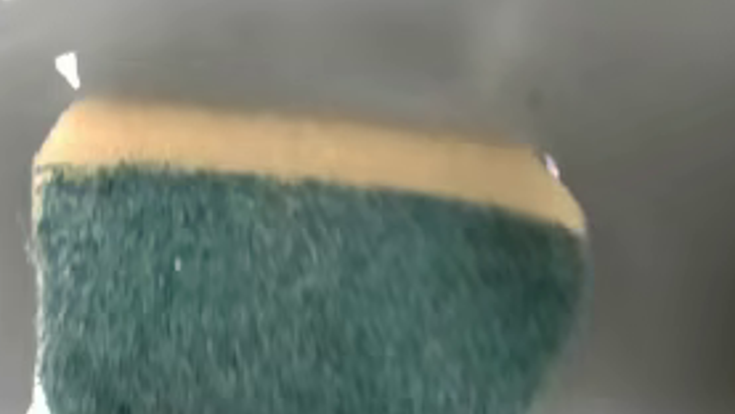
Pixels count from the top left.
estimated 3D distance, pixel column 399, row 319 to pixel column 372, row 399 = 0.9 centimetres
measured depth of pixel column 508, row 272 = 8.5 centimetres
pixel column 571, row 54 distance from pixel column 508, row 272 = 3.5 centimetres
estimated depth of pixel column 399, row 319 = 8.5 centimetres
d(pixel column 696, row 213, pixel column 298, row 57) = 5.4 centimetres
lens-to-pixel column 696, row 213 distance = 11.4 centimetres
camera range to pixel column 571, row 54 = 10.8 centimetres
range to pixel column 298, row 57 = 10.5 centimetres
